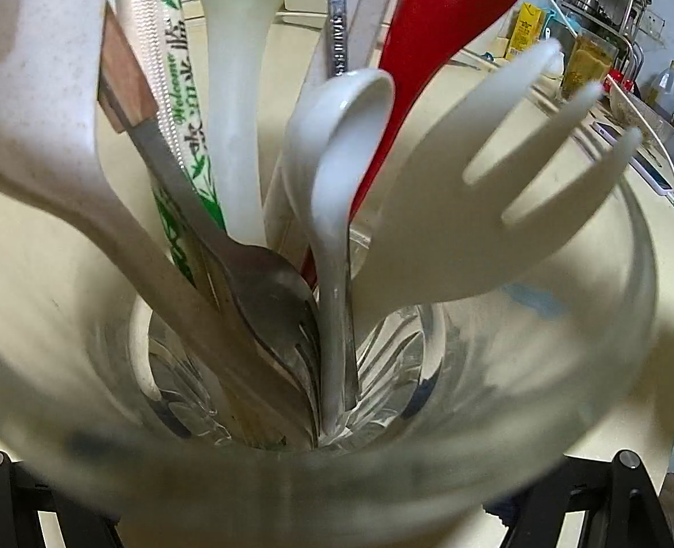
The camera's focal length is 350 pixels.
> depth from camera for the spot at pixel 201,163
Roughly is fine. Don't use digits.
Fifty-four millimetres
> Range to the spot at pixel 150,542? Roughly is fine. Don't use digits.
Seventy-seven millimetres
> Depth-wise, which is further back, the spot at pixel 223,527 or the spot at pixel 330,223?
The spot at pixel 223,527
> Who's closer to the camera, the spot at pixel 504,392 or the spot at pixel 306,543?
The spot at pixel 306,543
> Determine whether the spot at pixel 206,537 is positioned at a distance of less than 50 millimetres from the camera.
No
